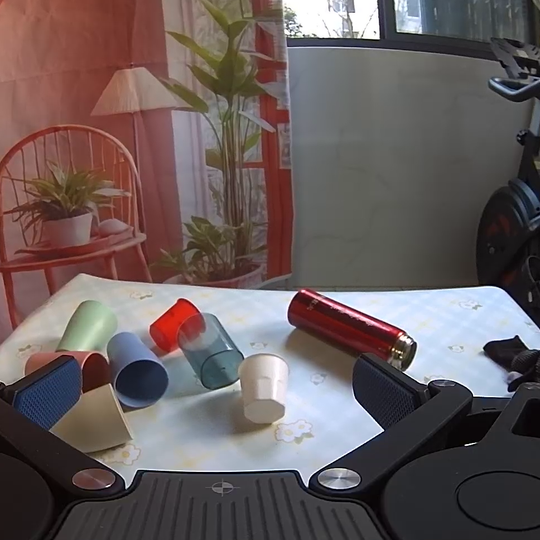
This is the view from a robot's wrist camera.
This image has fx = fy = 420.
Which way do you tap the red metal bottle located at <350, 330>, right or left in this view, to open the gap between it and the white cup?
right
If I want to set a napkin beside the white cup on the side away from the red metal bottle located at <350, 330>, which side of the white cup is that in the image, left or right?
left
Within the frame, could more equal-width items be lined up side by side to the right of the black cloth located at <527, 358> than to its left?
no
